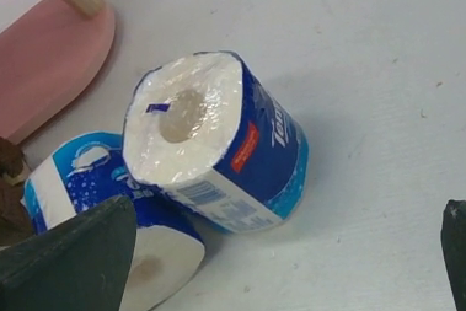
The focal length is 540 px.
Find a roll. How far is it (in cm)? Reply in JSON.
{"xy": [215, 143], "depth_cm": 34.4}
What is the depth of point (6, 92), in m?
0.62
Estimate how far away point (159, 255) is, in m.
0.40
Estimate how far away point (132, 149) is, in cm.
37.2
